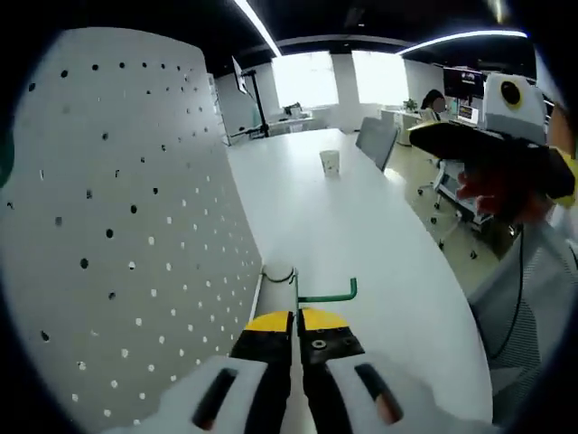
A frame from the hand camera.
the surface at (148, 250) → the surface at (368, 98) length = 604.2 cm
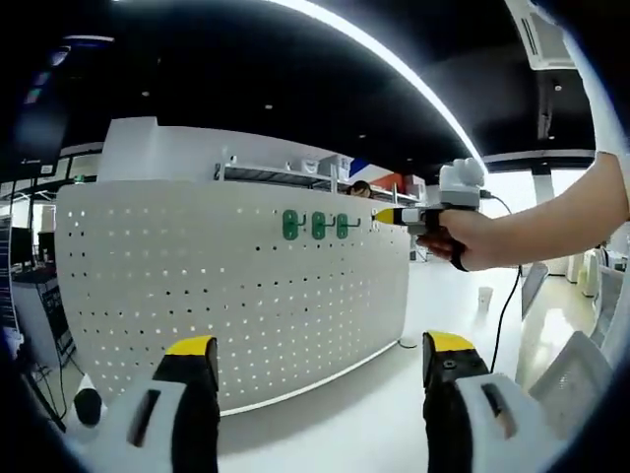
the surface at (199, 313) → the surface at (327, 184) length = 305.7 cm
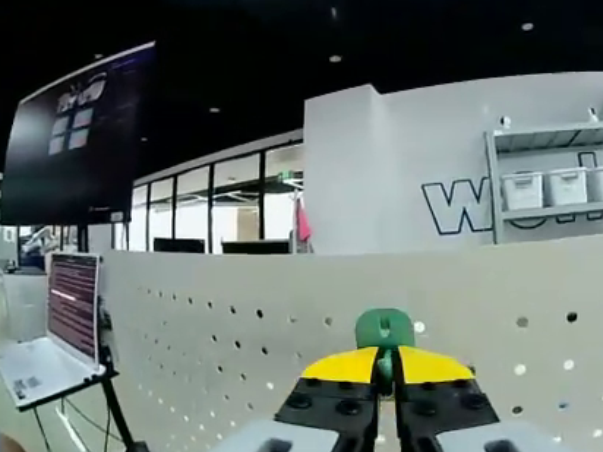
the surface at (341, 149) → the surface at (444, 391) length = 279.9 cm
